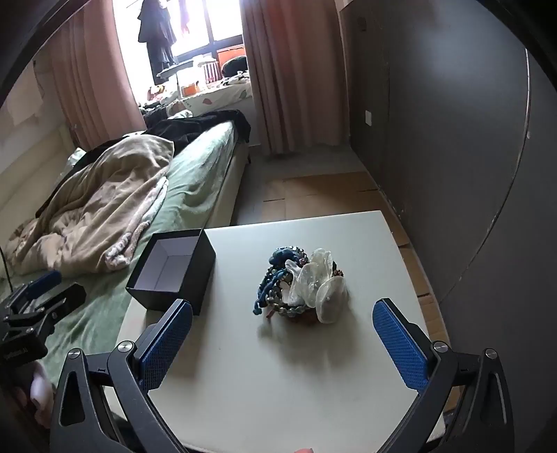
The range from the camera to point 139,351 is 6.1 centimeters.
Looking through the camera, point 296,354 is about 21.9 centimeters away.
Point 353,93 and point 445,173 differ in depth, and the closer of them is point 445,173.
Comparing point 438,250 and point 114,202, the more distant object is point 438,250.
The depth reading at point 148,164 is 57.8 centimeters.
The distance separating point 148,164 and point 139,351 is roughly 70.6 centimeters.
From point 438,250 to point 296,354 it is 68.5 centimeters.
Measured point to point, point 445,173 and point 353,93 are 106.5 centimeters apart.
